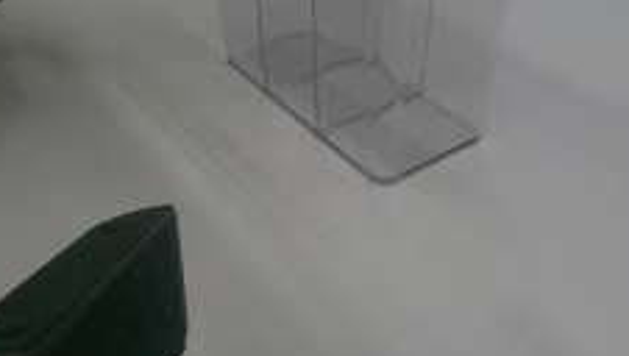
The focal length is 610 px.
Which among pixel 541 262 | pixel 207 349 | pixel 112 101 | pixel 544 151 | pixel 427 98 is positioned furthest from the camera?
pixel 112 101

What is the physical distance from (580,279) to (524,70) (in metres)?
0.144

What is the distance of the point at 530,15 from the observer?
357 millimetres

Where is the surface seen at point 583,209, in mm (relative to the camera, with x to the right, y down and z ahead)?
(103, 12, 222)

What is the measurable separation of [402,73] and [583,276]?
0.304 ft

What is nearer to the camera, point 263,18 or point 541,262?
point 541,262

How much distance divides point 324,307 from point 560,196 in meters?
0.107

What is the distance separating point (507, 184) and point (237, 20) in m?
0.140

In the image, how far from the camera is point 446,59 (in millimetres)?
215

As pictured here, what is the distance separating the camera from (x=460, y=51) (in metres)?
0.216

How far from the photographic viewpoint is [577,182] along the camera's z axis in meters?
0.235

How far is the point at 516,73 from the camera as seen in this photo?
302 mm

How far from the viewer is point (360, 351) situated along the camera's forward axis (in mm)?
175

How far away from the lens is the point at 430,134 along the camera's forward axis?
235mm

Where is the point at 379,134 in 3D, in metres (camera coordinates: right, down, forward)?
(0.024, -0.016, 0.221)

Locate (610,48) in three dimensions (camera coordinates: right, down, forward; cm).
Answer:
(16.5, -7.2, 32.4)

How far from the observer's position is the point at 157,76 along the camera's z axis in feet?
0.981

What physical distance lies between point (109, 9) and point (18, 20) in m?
0.047

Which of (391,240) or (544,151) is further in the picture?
(544,151)

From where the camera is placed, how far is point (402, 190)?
0.761ft

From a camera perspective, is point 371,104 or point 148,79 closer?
point 371,104

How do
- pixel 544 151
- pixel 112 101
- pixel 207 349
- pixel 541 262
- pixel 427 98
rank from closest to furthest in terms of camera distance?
1. pixel 207 349
2. pixel 541 262
3. pixel 427 98
4. pixel 544 151
5. pixel 112 101

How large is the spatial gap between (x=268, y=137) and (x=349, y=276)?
3.33 inches
